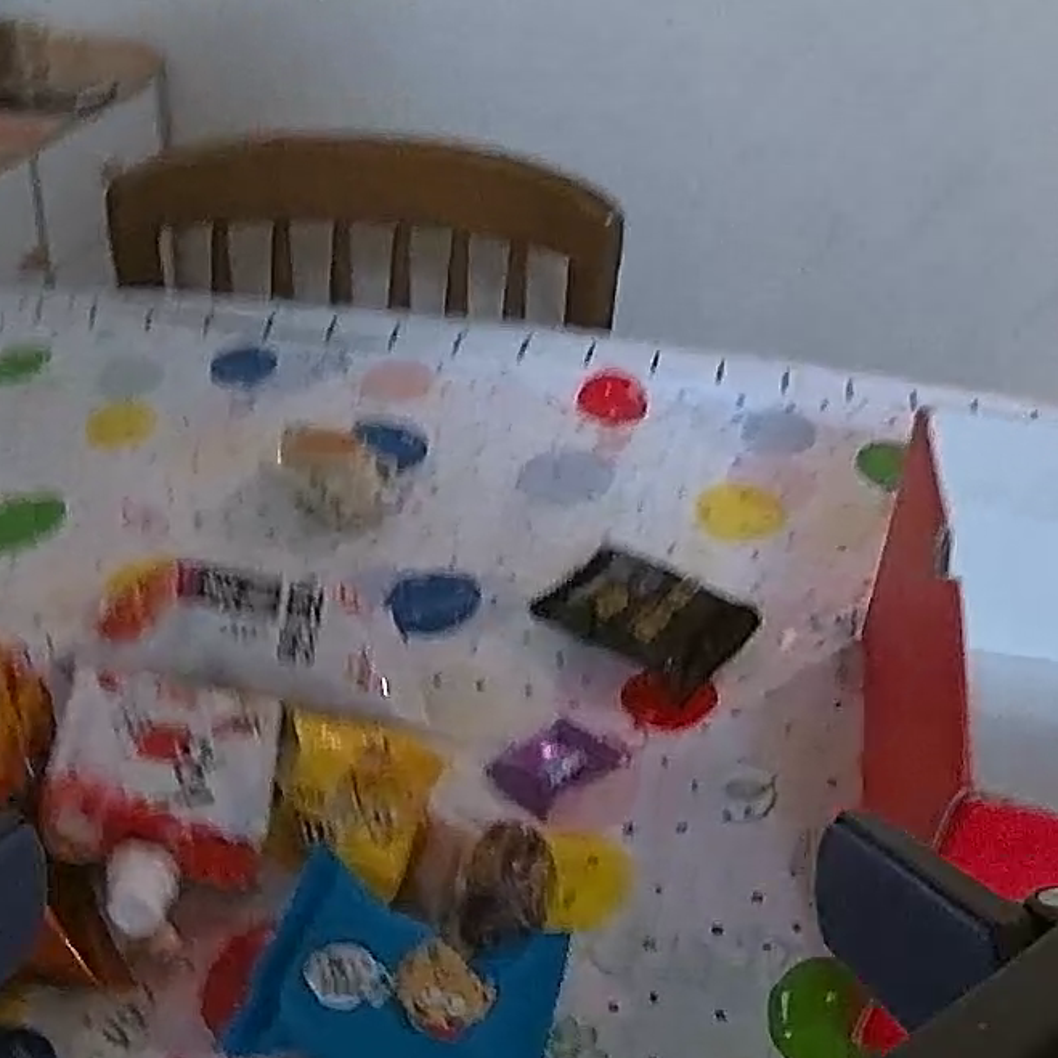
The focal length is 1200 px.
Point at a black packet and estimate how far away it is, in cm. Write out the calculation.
Location: (646, 610)
Endpoints: (572, 571), (730, 661)
Apparent span = sqrt((730 - 572)^2 + (661 - 571)^2) = 182 px
Physical span ≈ 7.2 cm
Depth = focal length * physical span / apparent span = 1200 * 7.2 / 182 = 47.5 cm
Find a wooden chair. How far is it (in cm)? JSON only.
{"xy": [366, 231], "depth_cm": 104.2}
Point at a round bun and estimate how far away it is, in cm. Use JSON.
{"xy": [333, 479], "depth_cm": 53.3}
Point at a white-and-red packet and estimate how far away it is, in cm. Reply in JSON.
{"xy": [177, 760], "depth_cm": 37.2}
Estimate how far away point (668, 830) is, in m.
0.386
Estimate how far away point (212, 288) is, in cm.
106.2
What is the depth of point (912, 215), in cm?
122.6
